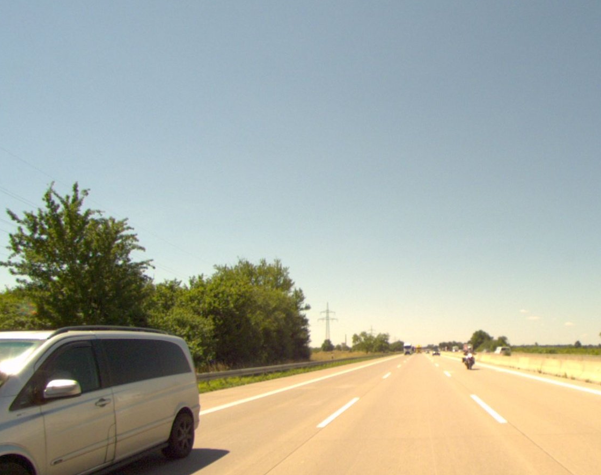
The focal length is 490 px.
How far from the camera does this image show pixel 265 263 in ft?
208

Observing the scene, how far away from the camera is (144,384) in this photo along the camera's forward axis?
268 inches

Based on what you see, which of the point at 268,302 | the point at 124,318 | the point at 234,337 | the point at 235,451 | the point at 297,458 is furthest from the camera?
the point at 268,302

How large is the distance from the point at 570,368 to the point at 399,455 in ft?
56.6

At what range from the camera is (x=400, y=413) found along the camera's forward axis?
11626 mm

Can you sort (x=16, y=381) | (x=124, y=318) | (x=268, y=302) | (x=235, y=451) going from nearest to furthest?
1. (x=16, y=381)
2. (x=235, y=451)
3. (x=124, y=318)
4. (x=268, y=302)

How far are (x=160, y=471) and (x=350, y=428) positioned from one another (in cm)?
414

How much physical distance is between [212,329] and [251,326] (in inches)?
265

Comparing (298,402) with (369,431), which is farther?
(298,402)

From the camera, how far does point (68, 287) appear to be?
30631 millimetres

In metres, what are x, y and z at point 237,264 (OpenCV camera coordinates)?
(-6.82, 3.29, 61.20)

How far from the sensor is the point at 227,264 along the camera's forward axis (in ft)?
207

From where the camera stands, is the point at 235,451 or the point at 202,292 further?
the point at 202,292

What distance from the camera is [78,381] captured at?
6309 mm

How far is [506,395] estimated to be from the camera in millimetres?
14499

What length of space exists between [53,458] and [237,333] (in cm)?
3162

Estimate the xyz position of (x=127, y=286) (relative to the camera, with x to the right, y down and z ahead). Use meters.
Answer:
(-9.79, 3.11, 32.05)

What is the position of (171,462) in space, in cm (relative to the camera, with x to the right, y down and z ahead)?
(-188, 326, 724)

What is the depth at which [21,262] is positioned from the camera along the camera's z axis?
3197 centimetres

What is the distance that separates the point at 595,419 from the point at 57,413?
9478mm

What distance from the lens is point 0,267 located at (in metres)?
30.2

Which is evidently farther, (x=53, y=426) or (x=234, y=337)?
(x=234, y=337)

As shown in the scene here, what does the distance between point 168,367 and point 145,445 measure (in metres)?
1.27
